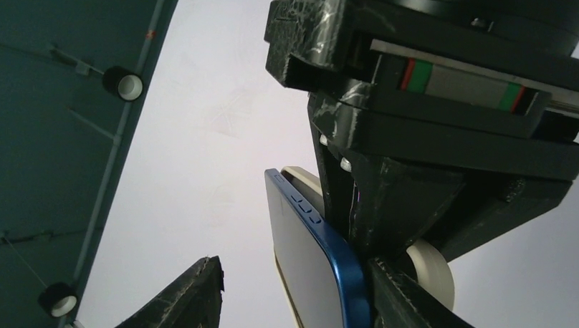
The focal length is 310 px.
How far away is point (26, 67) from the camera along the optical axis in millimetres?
2222

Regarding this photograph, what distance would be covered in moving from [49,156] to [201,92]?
2.536m

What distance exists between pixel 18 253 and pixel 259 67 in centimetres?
312.4

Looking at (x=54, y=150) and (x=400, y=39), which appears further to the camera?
(x=54, y=150)

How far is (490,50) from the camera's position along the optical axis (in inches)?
2.40

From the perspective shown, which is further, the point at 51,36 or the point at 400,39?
the point at 51,36

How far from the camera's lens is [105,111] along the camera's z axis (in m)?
2.390

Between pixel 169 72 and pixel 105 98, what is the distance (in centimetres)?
211.5

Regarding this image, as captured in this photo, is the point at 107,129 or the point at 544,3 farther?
the point at 107,129

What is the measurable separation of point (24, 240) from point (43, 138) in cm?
90.3

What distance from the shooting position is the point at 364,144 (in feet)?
0.203

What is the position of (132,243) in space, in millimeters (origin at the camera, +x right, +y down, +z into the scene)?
(-359, 182, 706)

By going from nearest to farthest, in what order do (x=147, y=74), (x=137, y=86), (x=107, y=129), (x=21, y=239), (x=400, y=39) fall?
(x=400, y=39) < (x=137, y=86) < (x=147, y=74) < (x=107, y=129) < (x=21, y=239)

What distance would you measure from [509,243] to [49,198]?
3.169 meters

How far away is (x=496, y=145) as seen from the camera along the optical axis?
2.73 inches

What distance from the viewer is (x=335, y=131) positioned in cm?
6.3

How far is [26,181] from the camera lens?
2429 mm

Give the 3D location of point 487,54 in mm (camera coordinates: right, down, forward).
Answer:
(39, -22, 61)

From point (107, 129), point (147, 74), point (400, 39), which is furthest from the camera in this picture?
point (107, 129)

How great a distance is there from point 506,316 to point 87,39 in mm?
2942

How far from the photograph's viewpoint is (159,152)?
26.72 inches

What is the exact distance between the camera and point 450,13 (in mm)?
67

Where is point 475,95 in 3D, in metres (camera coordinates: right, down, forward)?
(0.038, -0.014, 0.063)
